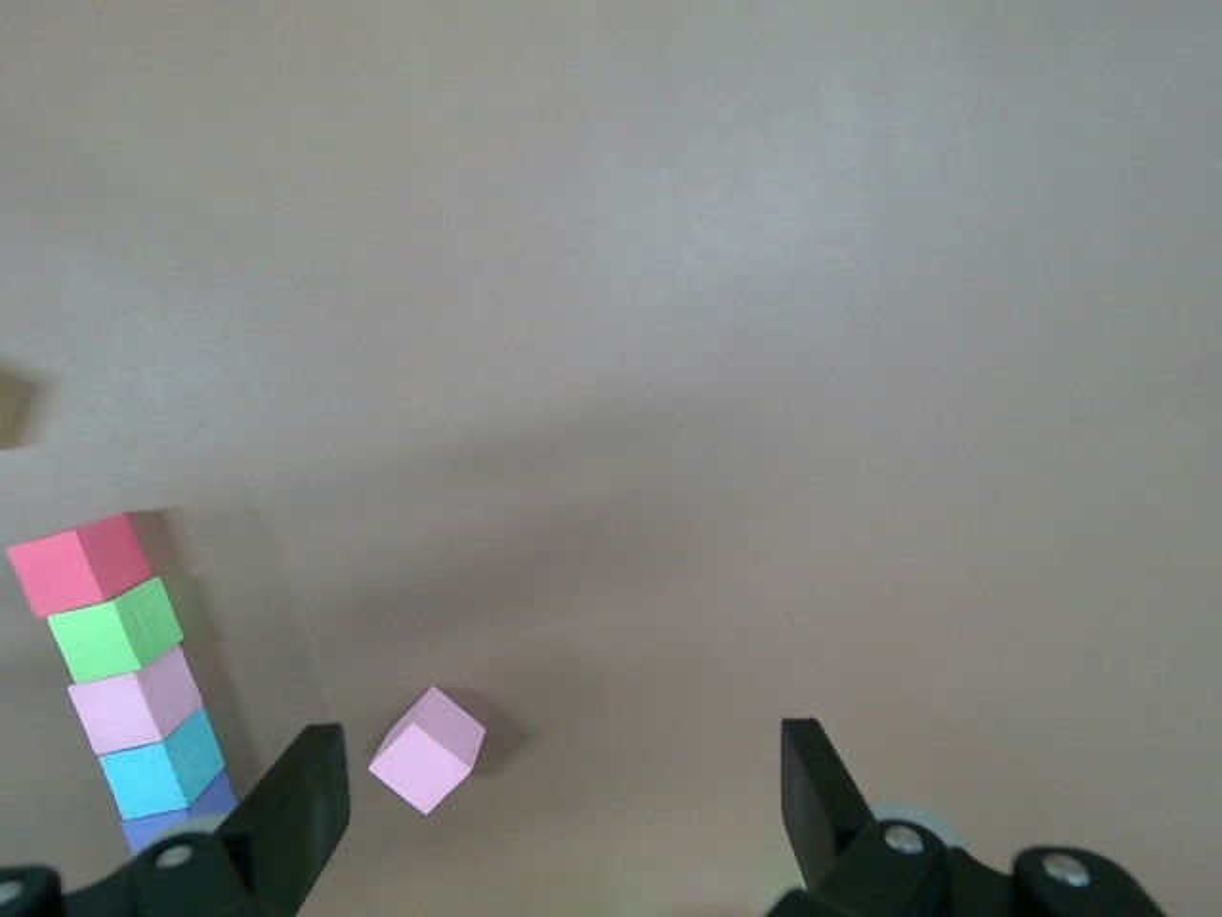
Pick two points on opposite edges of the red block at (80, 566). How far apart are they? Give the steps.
Real size: about 6.0 cm
Edge pixels: (69, 529), (92, 604)
Size in pixels = sqrt((92 - 69)^2 + (604 - 529)^2) = 78 px
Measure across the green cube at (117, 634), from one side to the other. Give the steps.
Real size: about 6.1 cm
Edge pixels: (105, 601), (131, 671)
Size in pixels = sqrt((131 - 105)^2 + (671 - 601)^2) = 75 px
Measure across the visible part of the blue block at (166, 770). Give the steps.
Real size: about 5.8 cm
Edge pixels: (154, 744), (183, 806)
Size in pixels = sqrt((183 - 154)^2 + (806 - 744)^2) = 68 px
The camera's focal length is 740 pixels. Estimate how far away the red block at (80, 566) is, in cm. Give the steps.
Depth = focal length * real size / size in pixels = 740 * 6.0 / 78 = 56.9 cm
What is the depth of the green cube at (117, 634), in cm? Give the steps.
Depth = focal length * real size / size in pixels = 740 * 6.1 / 75 = 60.2 cm
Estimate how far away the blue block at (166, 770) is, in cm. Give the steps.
Depth = focal length * real size / size in pixels = 740 * 5.8 / 68 = 63.1 cm
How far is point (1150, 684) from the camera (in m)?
0.61
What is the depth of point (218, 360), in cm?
59.4
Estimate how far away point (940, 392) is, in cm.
57.3
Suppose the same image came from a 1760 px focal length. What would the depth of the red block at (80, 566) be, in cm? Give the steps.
Depth = focal length * real size / size in pixels = 1760 * 6.0 / 78 = 135.4 cm
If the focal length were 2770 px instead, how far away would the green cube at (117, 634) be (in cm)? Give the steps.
Depth = focal length * real size / size in pixels = 2770 * 6.1 / 75 = 225.3 cm
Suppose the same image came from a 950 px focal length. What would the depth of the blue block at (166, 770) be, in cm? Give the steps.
Depth = focal length * real size / size in pixels = 950 * 5.8 / 68 = 81.0 cm
